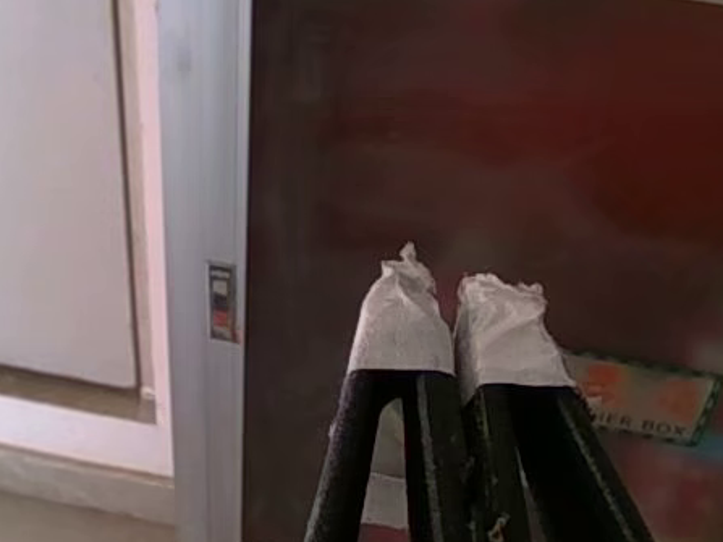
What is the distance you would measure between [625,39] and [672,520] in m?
0.486

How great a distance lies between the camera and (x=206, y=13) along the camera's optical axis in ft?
2.554

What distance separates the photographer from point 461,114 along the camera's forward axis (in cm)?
78.6

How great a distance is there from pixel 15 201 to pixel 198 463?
378 mm

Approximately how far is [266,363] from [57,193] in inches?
14.44

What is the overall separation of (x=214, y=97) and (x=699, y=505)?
22.69 inches

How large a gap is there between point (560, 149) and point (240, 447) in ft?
1.507

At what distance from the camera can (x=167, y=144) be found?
2.794 feet

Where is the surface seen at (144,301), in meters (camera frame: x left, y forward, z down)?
(0.260, 1.254, 0.038)

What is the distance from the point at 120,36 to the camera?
3.438ft

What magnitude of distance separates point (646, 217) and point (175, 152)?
374 millimetres

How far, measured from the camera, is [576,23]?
730mm

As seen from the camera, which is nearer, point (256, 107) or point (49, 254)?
point (256, 107)

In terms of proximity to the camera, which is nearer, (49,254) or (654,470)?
(654,470)

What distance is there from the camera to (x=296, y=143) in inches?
32.64

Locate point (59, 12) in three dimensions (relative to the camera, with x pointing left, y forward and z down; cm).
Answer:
(29.8, 104.7, -25.2)

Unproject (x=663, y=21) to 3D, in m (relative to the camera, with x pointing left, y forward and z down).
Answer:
(-0.203, 0.717, -0.166)

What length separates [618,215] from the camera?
2.658 feet

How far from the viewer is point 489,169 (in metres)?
0.807

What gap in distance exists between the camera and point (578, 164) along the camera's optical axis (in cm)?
79.1

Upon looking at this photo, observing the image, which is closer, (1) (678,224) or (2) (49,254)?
(1) (678,224)
